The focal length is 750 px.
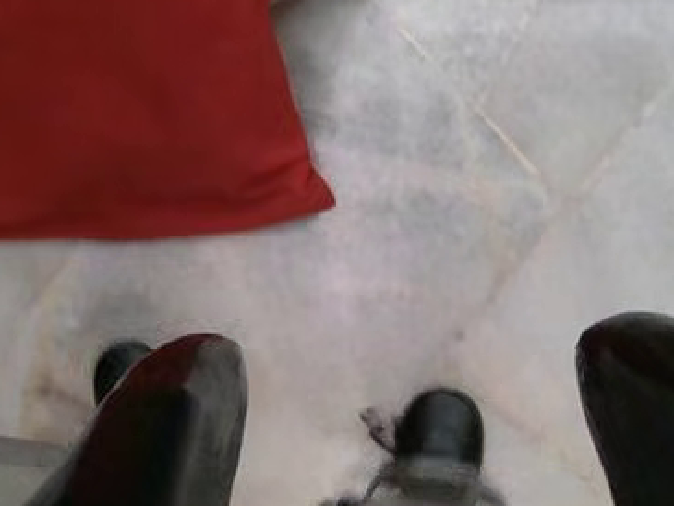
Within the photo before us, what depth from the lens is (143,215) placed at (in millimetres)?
621

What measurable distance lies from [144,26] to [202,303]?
27.3 cm

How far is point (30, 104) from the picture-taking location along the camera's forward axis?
1.592 feet

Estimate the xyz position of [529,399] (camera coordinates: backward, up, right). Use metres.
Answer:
(-0.612, -0.120, 0.156)

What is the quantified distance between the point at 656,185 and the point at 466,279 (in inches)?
6.45

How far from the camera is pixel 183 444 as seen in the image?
69mm

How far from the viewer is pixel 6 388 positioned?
0.683 metres

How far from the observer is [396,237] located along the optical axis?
630 millimetres

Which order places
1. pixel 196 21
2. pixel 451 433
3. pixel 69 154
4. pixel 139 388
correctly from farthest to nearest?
pixel 451 433, pixel 69 154, pixel 196 21, pixel 139 388

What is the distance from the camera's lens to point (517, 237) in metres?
0.617

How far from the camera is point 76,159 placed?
536 millimetres

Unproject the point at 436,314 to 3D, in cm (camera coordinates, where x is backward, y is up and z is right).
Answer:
(-62.4, -5.1, 8.2)

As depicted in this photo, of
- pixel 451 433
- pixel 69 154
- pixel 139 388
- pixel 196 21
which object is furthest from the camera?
pixel 451 433

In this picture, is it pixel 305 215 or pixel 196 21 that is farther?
pixel 305 215

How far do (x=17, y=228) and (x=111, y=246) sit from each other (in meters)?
0.081

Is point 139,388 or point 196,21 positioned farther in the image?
point 196,21

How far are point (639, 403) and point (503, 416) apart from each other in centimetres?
55.1

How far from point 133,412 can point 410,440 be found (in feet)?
1.842

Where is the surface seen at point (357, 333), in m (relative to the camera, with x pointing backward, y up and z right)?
(-0.633, -0.068, 0.016)

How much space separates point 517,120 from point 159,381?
0.579 metres

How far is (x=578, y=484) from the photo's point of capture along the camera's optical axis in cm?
60.6

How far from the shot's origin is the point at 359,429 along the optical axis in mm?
631

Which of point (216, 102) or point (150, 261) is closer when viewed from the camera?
point (216, 102)
